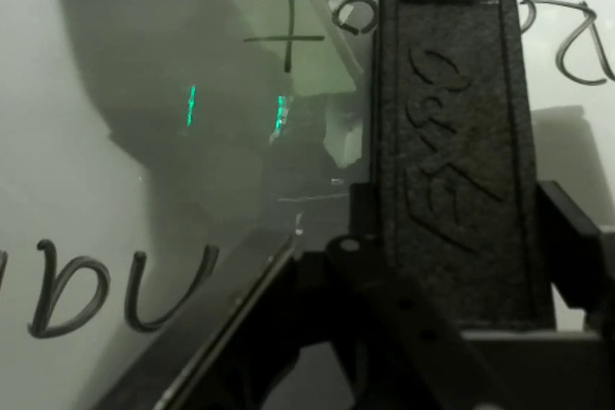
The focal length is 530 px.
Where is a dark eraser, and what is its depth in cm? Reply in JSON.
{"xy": [453, 156], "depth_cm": 15.6}
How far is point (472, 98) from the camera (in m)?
0.165
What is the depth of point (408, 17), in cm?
17.6
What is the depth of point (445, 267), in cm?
14.3
